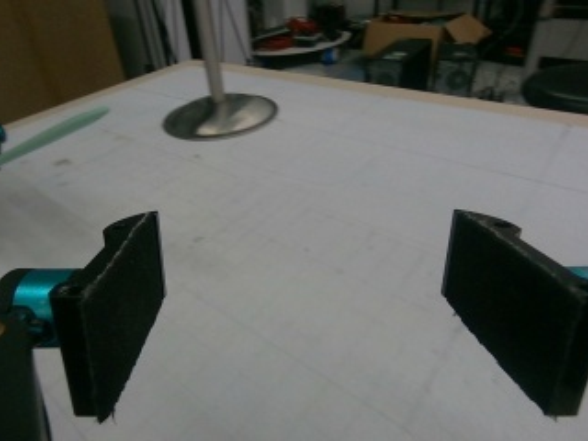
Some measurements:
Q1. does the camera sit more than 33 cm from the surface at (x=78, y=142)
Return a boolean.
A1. True

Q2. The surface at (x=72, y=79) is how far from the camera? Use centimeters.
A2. ~168.4 cm.

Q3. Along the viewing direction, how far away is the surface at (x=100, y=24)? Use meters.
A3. ~1.717 m.

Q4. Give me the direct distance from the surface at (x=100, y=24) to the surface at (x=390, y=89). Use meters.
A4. ~1.696 m.

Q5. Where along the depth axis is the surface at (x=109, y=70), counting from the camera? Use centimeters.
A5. ~180.9 cm.

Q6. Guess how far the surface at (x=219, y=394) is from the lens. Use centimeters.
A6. ~19.8 cm.

